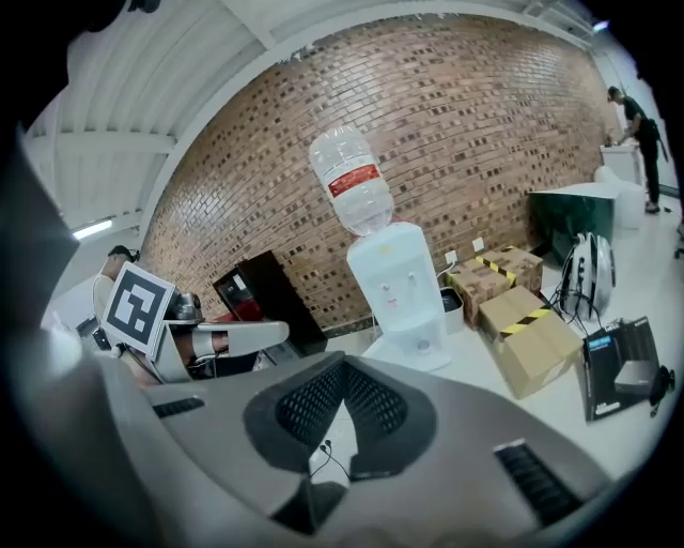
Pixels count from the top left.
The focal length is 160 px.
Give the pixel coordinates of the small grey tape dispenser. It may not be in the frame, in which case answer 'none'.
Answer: none
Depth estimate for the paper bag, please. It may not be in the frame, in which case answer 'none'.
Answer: none
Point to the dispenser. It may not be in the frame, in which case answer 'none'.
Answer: x=404, y=292
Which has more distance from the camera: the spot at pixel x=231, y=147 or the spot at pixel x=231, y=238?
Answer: Looks like the spot at pixel x=231, y=238.
